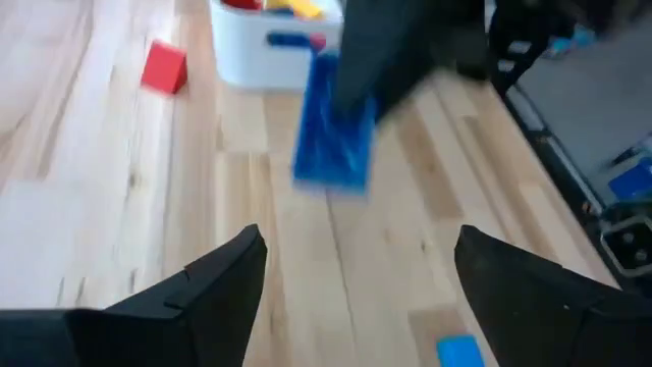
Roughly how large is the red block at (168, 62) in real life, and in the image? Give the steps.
Actual span ≈ 4.0 cm
Edge pixels: (159, 90), (174, 47)
Span in the image = √((174 - 159)² + (90 - 47)²) = 46 px
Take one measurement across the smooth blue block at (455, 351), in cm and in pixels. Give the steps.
Actual span ≈ 2.7 cm
Edge pixels: (437, 351), (479, 351)
Span in the image = 479 - 437 = 42 px
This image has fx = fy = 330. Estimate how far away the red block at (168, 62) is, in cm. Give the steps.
Distance from the camera = focal length · actual span / span in the image = 330 · 4.0 / 46 = 28.7 cm
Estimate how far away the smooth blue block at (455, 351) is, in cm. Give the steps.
Distance from the camera = focal length · actual span / span in the image = 330 · 2.7 / 42 = 21.2 cm
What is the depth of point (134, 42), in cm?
31.7
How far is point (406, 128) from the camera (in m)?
0.354
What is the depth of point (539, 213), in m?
0.338
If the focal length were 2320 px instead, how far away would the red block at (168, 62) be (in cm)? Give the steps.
Distance from the camera = focal length · actual span / span in the image = 2320 · 4.0 / 46 = 201.7 cm
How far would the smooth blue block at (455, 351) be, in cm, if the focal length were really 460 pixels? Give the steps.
Distance from the camera = focal length · actual span / span in the image = 460 · 2.7 / 42 = 29.6 cm
